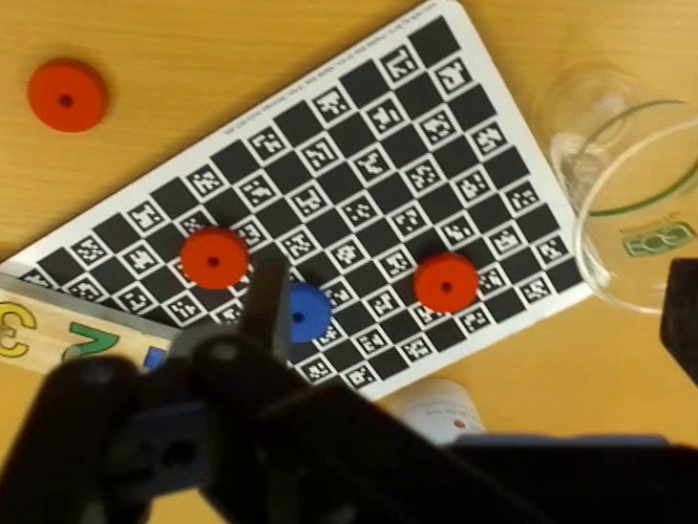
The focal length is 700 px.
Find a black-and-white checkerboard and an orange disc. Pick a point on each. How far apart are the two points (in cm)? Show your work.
Black-and-white checkerboard: at (346, 170), depth: about 37.3 cm
Orange disc: at (69, 90), depth: about 34.1 cm
Difference in the image plane: about 14.0 cm
Depth difference = 37.3 - 34.1 = 3.2 cm
Straight-line distance = sqrt(difference in the image plane^2 + depth difference^2) = sqrt(14.0^2 + 3.2^2) = 14.4 cm
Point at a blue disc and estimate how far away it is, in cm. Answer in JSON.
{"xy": [312, 306], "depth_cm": 39.9}
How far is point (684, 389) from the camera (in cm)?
48.7
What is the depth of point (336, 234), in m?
0.389
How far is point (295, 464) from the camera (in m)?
0.090
